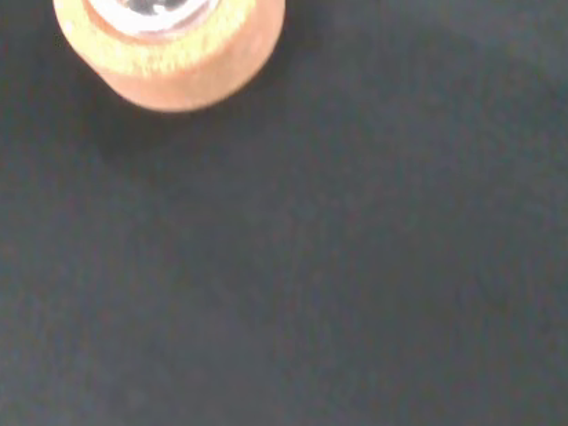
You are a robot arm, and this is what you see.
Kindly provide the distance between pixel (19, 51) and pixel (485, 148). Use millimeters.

185 millimeters

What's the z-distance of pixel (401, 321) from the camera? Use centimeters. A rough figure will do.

28 centimeters

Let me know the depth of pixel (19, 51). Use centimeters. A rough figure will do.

34 centimeters

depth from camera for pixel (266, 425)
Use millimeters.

279 millimeters

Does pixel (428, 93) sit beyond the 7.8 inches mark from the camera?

Yes

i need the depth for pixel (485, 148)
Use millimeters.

290 millimeters

